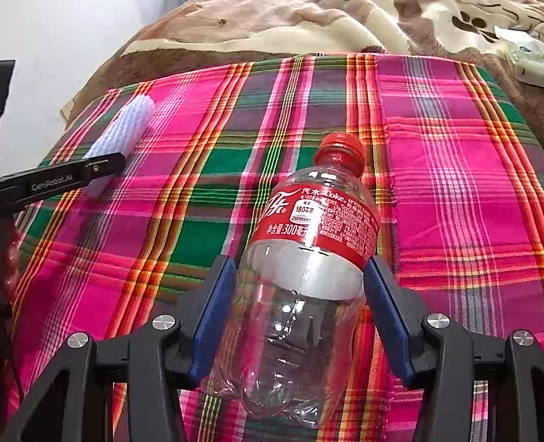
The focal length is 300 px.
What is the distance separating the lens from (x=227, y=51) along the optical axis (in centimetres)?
48.7

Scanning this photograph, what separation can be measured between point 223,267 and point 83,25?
1562mm

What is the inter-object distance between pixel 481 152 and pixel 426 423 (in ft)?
0.71

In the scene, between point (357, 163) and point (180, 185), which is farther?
point (180, 185)

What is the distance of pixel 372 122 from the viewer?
9.12 inches

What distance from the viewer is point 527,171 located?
0.556 feet

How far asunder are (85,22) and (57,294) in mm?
1464

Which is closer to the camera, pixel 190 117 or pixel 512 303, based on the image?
pixel 512 303

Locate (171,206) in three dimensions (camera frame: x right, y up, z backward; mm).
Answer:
(-78, 10, -225)

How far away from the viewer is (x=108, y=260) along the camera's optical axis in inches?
8.20

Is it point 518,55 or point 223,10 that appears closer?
point 518,55

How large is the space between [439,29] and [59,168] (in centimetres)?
62.3

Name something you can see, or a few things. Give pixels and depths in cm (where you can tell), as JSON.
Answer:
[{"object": "empty cola bottle", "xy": [304, 281], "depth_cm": 11.4}, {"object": "bed", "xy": [403, 5], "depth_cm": 52.4}, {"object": "white foam net sleeve", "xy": [126, 128]}]

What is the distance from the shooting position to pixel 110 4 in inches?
44.15

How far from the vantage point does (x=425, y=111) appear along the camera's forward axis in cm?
22.8

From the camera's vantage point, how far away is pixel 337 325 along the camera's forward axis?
11.4cm

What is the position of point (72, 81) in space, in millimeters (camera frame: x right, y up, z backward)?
(-921, 592, -1048)

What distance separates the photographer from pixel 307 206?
12.8cm
